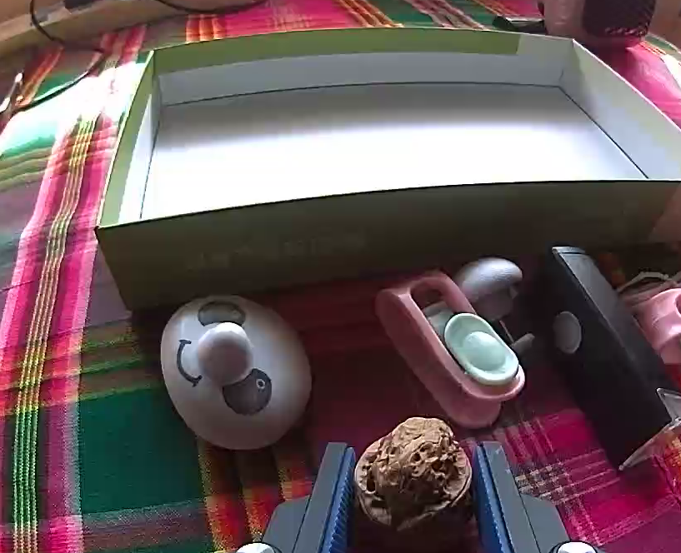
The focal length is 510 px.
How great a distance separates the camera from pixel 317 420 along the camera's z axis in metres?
0.137

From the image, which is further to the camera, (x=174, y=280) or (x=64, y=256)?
(x=64, y=256)

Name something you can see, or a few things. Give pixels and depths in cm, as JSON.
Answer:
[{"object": "brown walnut", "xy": [412, 481], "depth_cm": 9.9}, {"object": "white egg-shaped gadget", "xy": [237, 368], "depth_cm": 12.4}, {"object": "open empty box", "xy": [412, 226], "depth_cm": 15.8}]

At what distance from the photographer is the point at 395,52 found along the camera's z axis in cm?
26.0

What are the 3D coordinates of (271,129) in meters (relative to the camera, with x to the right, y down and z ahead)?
(-0.034, -0.070, 0.238)

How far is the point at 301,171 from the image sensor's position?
214 mm

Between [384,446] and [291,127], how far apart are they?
0.173m

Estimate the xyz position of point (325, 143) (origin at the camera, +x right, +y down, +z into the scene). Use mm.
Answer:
(-8, -61, 229)

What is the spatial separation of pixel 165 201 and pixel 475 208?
0.398 ft

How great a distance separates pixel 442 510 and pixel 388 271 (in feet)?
0.296

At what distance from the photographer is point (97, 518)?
0.115 m

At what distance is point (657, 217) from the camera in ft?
0.575

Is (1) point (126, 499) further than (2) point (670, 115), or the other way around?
(2) point (670, 115)

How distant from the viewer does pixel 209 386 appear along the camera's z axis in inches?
4.79

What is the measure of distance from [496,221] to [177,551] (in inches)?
5.39

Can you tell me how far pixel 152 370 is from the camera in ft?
0.485

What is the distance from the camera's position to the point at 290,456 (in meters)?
0.129
